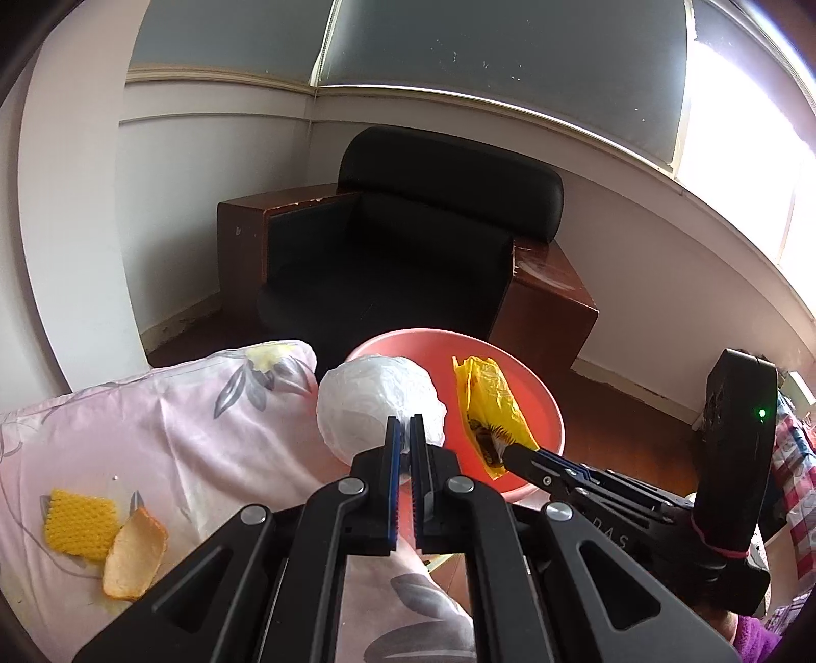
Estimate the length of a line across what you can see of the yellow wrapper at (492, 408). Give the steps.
Real size ≈ 3.9 cm
Opposite edges: (463, 423), (514, 398)
Size in the image = √((514 - 463)² + (423 - 398)²) = 57 px
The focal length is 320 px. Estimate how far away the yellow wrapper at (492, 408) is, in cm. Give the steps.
Depth = focal length × real size / size in the image = 320 × 3.9 / 57 = 21.9 cm
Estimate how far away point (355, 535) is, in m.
0.065
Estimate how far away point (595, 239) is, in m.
1.008
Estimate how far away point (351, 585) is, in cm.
16.1
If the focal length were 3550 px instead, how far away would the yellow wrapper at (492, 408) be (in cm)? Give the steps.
Depth = focal length × real size / size in the image = 3550 × 3.9 / 57 = 242.9 cm
